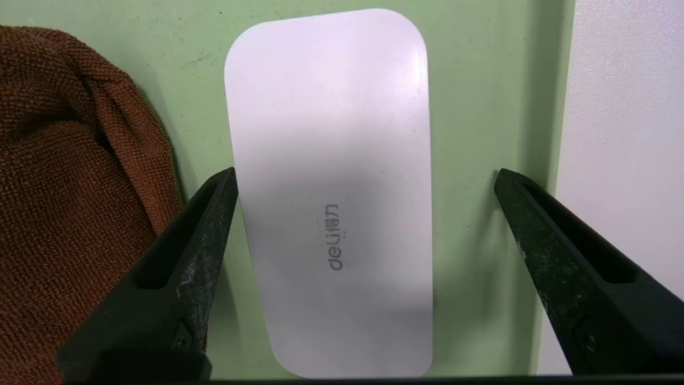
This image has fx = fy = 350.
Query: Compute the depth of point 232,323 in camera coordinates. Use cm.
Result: about 16.0 cm
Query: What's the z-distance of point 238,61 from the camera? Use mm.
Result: about 100 mm
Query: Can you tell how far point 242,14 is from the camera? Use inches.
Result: about 4.7 in
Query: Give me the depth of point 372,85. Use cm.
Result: about 9.4 cm
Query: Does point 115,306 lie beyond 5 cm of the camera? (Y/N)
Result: Y
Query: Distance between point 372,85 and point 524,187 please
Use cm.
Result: about 5.7 cm
